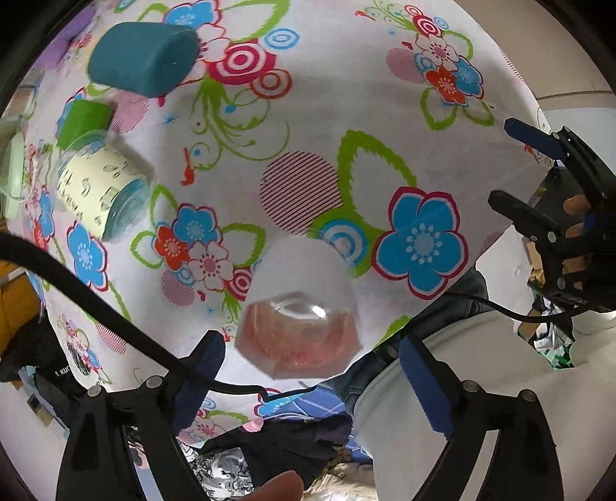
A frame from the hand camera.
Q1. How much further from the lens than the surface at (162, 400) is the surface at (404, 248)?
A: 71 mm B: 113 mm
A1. B: 113 mm

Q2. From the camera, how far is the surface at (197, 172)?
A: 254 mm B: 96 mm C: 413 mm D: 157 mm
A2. D: 157 mm

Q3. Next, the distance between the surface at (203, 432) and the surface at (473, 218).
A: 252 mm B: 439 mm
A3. B: 439 mm

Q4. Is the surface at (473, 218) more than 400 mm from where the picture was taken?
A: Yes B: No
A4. B: No

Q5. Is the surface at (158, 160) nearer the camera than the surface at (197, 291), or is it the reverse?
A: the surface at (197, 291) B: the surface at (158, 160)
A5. B: the surface at (158, 160)

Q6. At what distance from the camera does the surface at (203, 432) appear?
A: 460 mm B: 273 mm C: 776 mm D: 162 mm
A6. B: 273 mm

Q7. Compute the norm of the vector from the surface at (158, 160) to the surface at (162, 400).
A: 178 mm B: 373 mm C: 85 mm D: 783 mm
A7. A: 178 mm

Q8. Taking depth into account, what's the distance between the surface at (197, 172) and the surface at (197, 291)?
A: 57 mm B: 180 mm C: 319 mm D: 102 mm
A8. D: 102 mm

